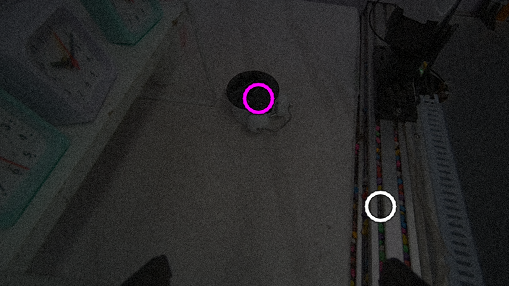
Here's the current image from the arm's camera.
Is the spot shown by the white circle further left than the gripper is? no
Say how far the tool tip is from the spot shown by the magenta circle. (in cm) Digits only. 28.9
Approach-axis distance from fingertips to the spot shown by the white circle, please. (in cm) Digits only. 18.4
